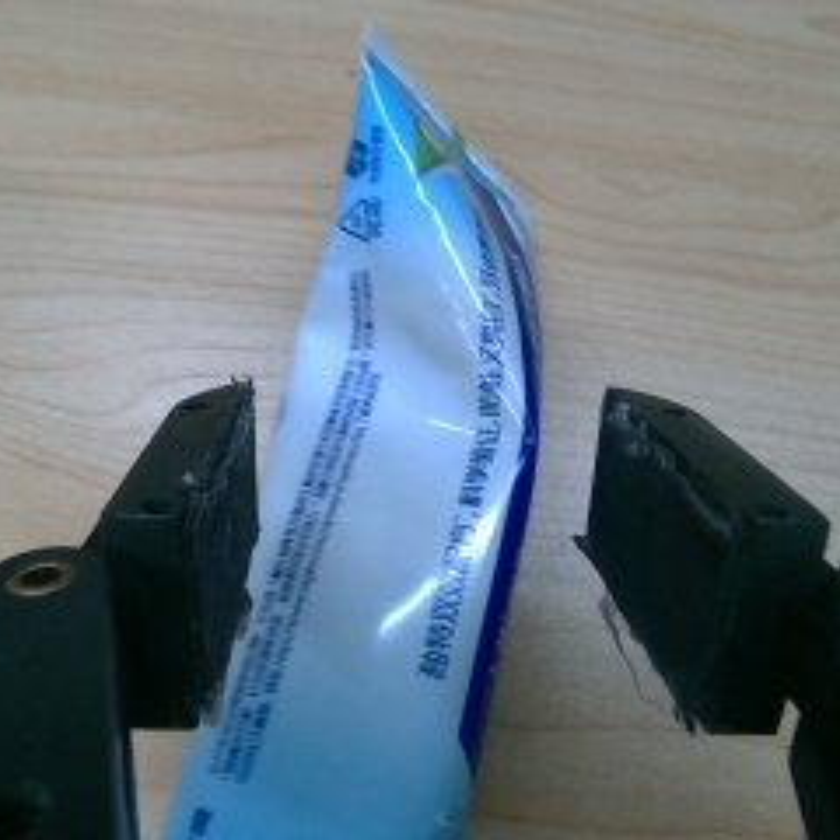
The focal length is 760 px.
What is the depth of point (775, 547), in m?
0.07
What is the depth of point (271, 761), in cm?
9.9
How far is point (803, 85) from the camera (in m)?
0.18
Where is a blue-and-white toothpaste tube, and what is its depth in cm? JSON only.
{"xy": [334, 750], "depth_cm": 9.9}
